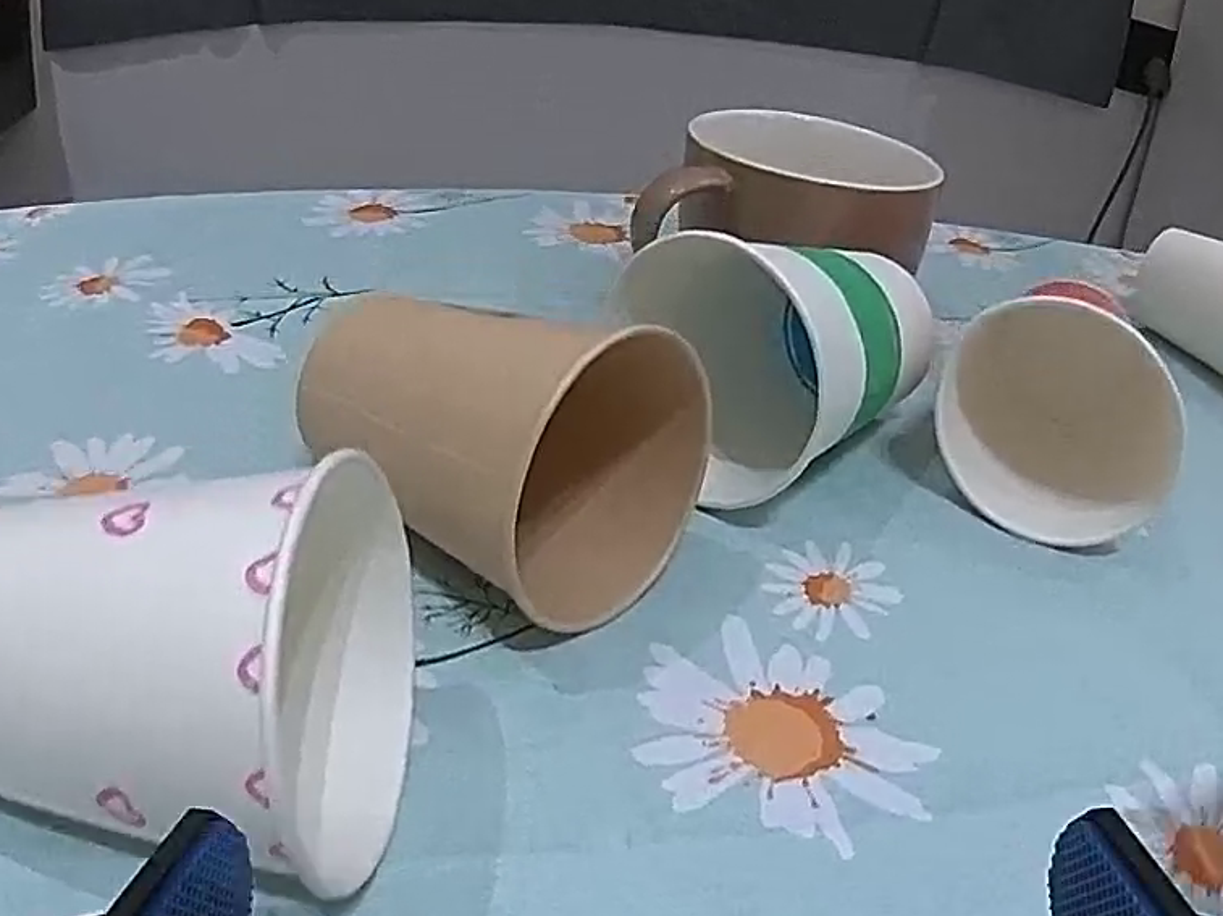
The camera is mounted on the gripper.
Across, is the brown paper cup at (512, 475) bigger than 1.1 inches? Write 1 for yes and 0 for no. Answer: 1
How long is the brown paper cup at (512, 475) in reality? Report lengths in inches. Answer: 3.9 inches.
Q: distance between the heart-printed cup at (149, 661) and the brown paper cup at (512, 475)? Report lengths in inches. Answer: Straight line: 3.2 inches.
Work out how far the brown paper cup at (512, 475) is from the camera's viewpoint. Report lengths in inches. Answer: 7.5 inches from the camera.
